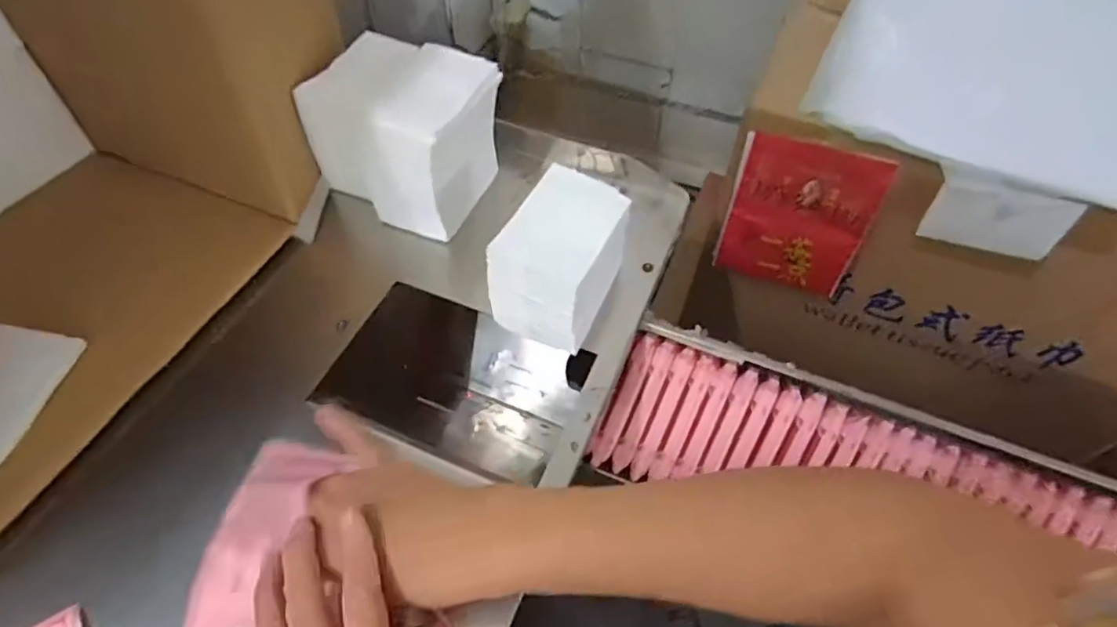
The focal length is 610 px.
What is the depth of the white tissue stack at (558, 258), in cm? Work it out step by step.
Edges: (592, 177), (518, 335)
True size ~ 12.8 cm
Size in the image = sqrt((592 - 518)**2 + (335 - 177)**2) = 174 px
Depth = focal length * true size / size in the image = 610 * 12.8 / 174 = 44.9 cm
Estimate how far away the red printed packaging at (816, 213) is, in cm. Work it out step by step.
Edges: (733, 188), (870, 227)
True size ~ 13.5 cm
Size in the image = sqrt((870 - 733)**2 + (227 - 188)**2) = 142 px
Depth = focal length * true size / size in the image = 610 * 13.5 / 142 = 58.0 cm
